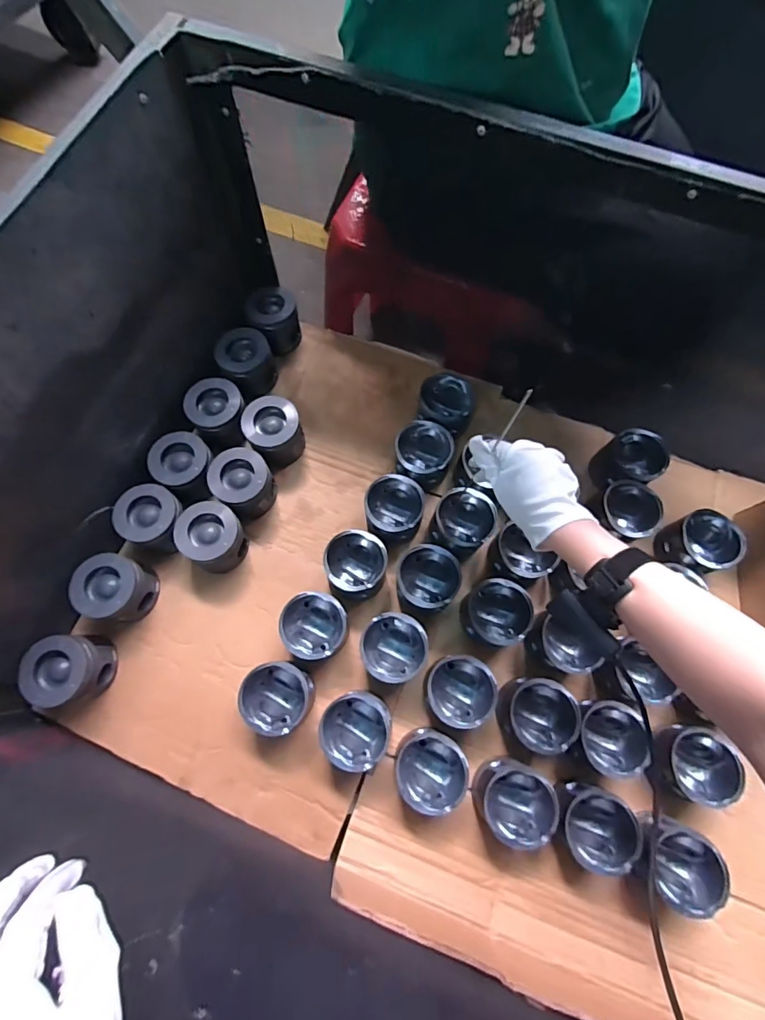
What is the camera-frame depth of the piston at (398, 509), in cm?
69.8
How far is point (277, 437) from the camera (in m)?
0.69
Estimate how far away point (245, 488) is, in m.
0.67
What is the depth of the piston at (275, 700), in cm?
61.4
